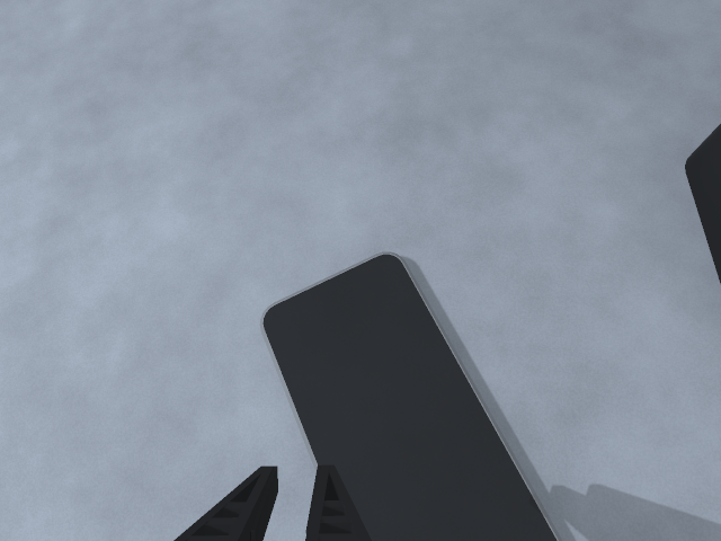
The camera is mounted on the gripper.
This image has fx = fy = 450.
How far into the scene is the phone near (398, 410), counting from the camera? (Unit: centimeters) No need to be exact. about 18cm
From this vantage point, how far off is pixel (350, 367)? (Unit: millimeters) about 189mm
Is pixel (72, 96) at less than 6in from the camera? no
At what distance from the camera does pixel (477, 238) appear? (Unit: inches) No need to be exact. about 8in
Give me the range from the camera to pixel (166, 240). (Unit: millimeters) about 230mm
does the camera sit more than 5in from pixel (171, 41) yes
